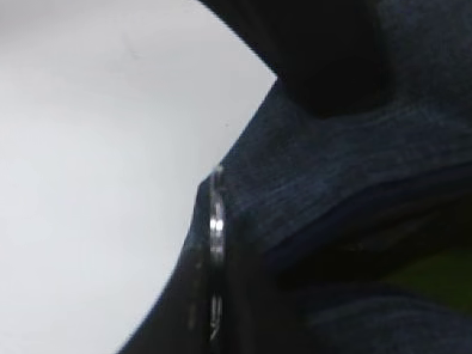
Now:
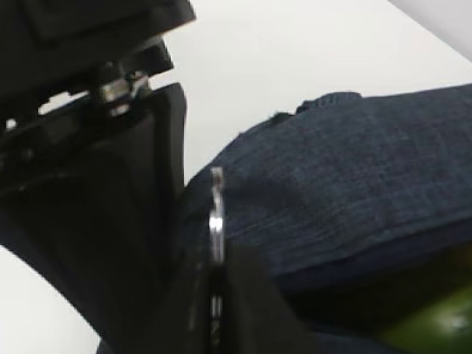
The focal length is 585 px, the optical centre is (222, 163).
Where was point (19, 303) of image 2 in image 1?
[90, 209]
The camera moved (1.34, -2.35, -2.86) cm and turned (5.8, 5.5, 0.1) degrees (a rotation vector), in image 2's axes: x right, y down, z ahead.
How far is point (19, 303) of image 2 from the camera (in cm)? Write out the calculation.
Match in image 1: (90, 209)
Lens distortion: small
Without the rotation = (90, 209) rotated by (-5.8, -5.5, -0.1) degrees = (27, 272)
Shift in y = 272 - 303 = -31 px
Pixels from centre = 272 - 163 = 109 px
Depth = (focal length * move down - pixels from centre * move ahead) / shift = (585 * (-2.35) - 109 * (-2.86)) / (-31) = (-1374.75 - (-311.74)) / (-31) = -1063.01 / (-31) = 34.3 cm
